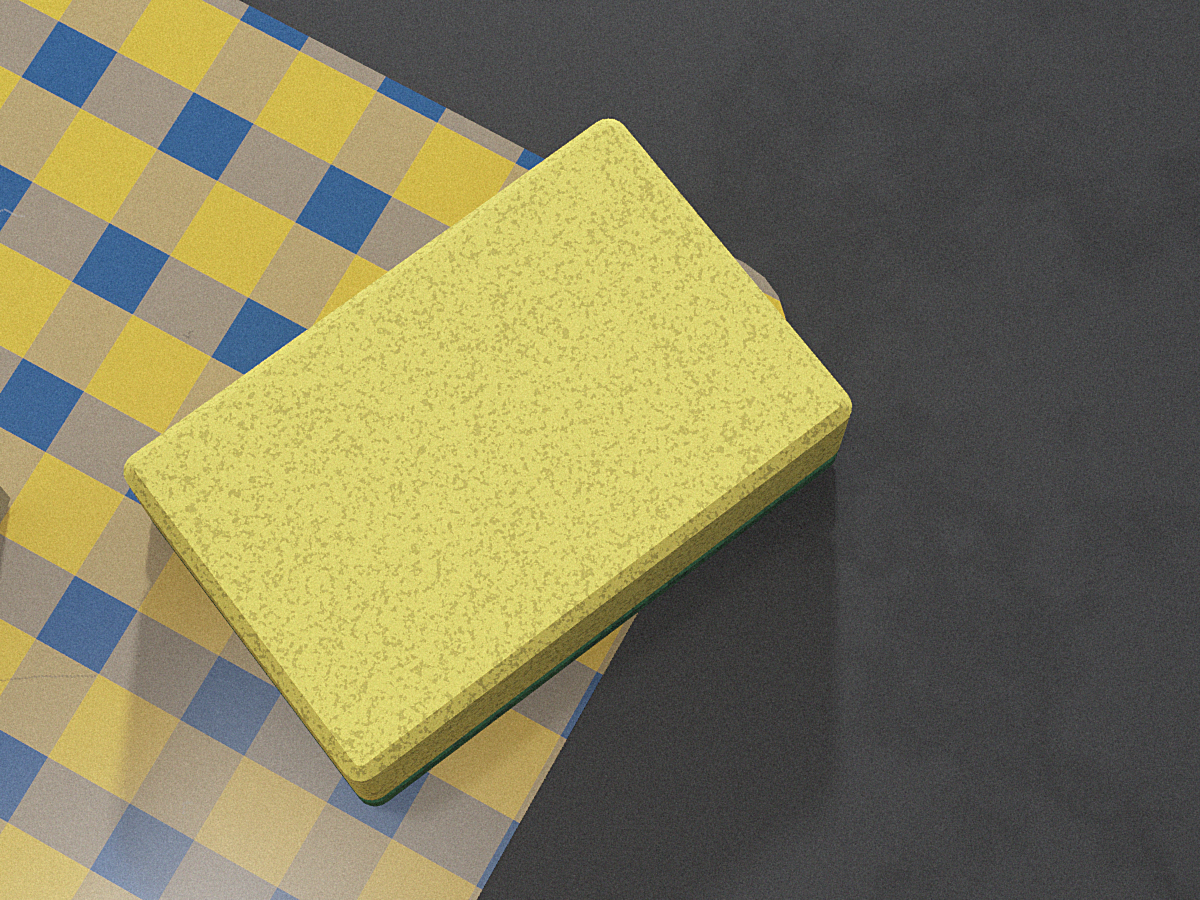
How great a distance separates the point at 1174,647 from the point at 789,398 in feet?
0.26

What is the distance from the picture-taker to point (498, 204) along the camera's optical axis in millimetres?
421

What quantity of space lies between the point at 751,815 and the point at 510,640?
0.05 metres

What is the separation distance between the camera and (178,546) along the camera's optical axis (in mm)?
408

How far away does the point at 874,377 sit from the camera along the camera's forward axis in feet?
1.46

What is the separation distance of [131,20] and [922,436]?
15.4 centimetres

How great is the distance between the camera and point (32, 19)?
0.46 m

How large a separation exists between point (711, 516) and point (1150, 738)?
0.08 meters

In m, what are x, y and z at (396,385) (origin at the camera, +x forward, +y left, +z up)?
(0.413, 0.032, 0.010)

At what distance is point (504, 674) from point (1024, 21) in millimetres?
153

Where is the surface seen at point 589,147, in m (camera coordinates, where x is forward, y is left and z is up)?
(0.424, 0.002, 0.048)

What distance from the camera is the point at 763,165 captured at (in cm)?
45.6

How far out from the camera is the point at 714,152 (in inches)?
17.99

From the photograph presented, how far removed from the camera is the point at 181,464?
41.0 cm

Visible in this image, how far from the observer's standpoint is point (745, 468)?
0.41 metres

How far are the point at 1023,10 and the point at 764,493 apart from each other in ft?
0.35

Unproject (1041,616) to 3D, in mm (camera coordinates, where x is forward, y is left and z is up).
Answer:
(435, -72, -27)

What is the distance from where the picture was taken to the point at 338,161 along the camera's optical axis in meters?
0.46
